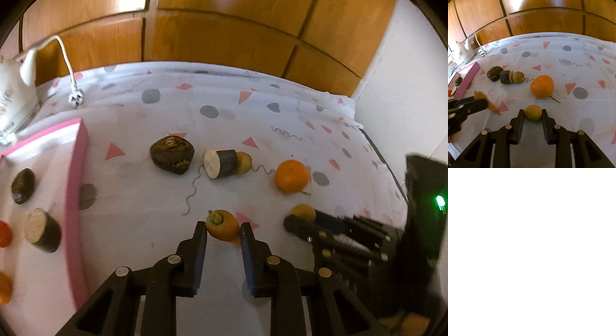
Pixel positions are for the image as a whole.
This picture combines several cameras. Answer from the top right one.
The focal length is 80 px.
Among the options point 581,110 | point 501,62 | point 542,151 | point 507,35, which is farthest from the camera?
point 507,35

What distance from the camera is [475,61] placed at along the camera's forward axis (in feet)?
0.793

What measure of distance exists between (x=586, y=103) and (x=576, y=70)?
8.7 centimetres

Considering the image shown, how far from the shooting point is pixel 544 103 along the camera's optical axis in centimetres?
13.4

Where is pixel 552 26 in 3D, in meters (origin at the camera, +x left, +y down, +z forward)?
(-0.098, -0.287, 0.310)

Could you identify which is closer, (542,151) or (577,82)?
(542,151)

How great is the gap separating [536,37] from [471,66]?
1.036ft

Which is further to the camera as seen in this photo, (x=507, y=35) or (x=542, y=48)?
(x=507, y=35)

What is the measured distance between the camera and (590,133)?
80 millimetres

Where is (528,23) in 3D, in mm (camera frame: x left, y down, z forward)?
(18, -306, 323)

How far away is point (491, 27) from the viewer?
343 mm

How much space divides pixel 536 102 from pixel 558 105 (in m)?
0.038

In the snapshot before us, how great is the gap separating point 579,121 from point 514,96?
0.407 feet

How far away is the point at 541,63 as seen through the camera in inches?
8.29

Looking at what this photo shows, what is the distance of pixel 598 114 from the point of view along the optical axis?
9.5 cm

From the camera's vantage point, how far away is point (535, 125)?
110 mm

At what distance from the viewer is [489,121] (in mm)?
122
